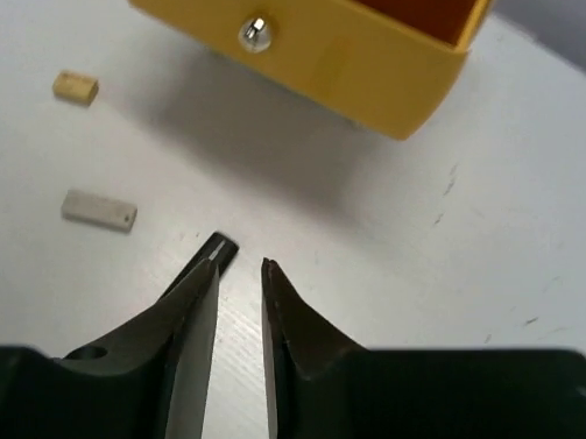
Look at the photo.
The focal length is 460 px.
Give me the side offset to the yellow drawer @ [379, 72], measured from the fingertips. Report lengths in centimetres. Just the number. Positive means right.
Answer:
+7.4
How much reach is still needed along the approach axis to get level with the yellow drawer @ [379, 72]? Report lengths in centimetres. Just the number.
Answer:
14.9
